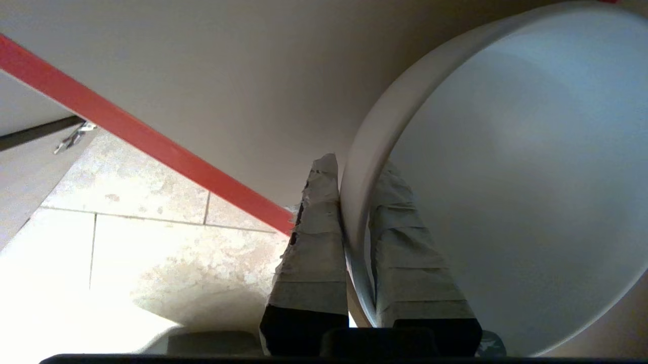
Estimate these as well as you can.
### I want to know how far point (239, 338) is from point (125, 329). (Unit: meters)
0.233

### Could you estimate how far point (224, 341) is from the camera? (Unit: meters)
0.640

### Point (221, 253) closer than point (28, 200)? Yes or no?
No

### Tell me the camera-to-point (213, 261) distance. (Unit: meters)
0.680

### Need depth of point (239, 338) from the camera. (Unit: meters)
0.678

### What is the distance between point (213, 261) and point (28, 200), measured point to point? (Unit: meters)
0.323

